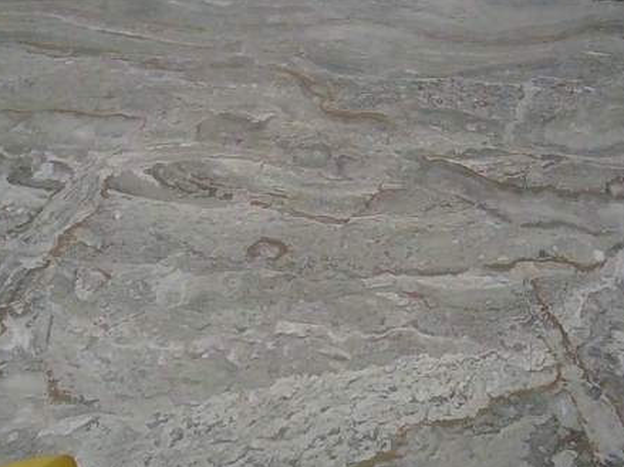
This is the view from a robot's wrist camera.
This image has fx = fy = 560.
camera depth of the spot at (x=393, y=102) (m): 0.27
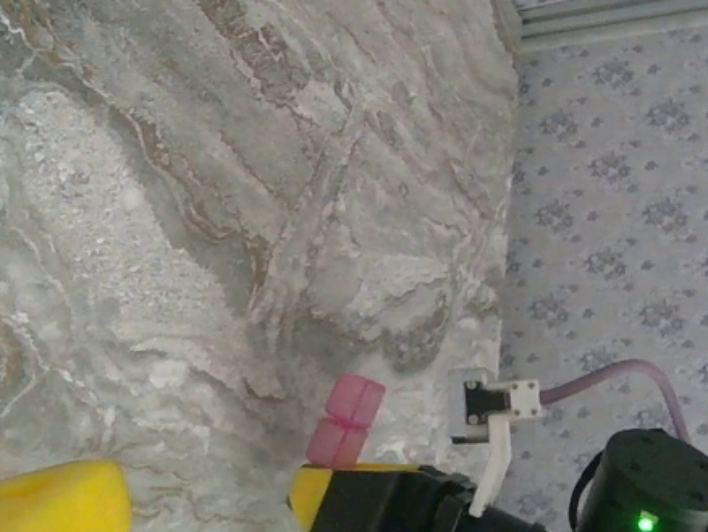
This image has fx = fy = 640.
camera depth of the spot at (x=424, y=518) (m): 0.32
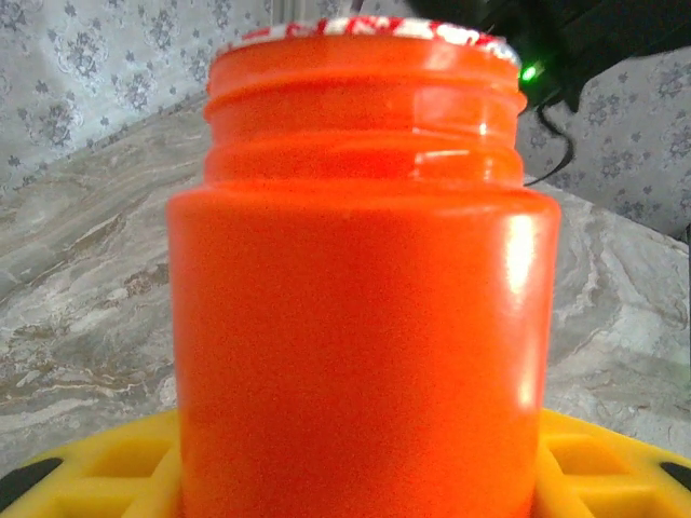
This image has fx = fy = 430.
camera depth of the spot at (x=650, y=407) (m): 0.39
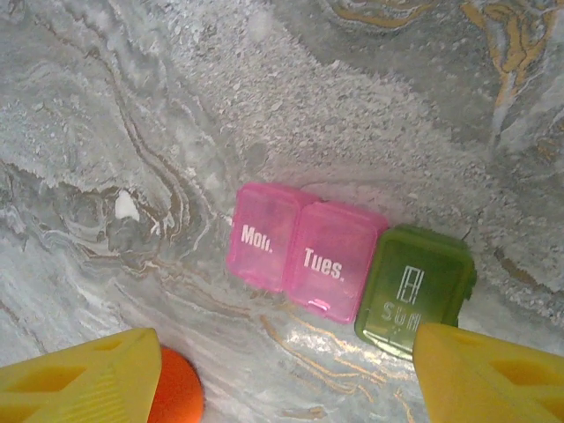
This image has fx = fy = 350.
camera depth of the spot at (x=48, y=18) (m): 0.21
